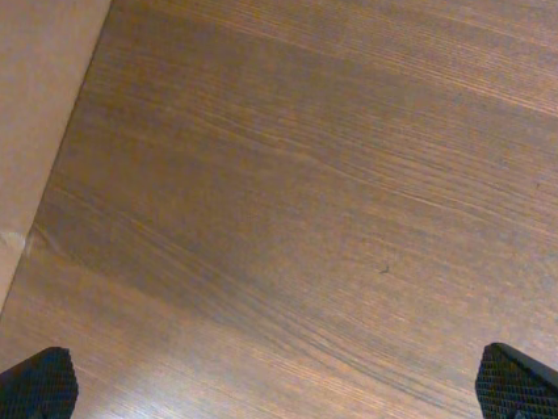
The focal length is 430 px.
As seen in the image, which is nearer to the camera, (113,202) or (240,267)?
(240,267)

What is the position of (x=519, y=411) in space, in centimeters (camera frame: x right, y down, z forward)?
(4.6, 3.9, 8.0)

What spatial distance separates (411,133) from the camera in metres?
0.385

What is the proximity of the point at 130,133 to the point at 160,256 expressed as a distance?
0.432ft

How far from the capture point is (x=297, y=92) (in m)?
0.410

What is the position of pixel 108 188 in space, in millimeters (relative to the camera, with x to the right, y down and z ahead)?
(-176, -22, 439)

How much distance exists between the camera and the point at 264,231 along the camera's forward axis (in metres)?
0.402

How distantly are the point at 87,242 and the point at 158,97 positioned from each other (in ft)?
0.542

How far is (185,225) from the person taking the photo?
1.373ft

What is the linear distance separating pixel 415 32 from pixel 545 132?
5.69 inches

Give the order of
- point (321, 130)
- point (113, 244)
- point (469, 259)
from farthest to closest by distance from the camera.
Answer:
1. point (113, 244)
2. point (321, 130)
3. point (469, 259)

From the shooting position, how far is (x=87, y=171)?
17.55 inches

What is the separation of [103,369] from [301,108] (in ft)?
1.060

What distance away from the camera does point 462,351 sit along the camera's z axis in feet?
1.174

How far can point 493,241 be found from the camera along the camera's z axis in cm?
36.2

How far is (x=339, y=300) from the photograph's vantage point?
1.254 ft

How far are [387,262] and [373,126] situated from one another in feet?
0.406

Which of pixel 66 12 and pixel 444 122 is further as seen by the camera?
pixel 66 12

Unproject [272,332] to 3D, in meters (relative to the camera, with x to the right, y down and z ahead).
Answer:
(-0.006, 0.114, 0.391)

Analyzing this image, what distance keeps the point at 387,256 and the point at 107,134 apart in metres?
0.308

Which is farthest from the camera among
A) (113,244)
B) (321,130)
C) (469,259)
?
(113,244)

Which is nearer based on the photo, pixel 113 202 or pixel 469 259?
pixel 469 259

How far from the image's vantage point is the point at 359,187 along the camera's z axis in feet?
1.277
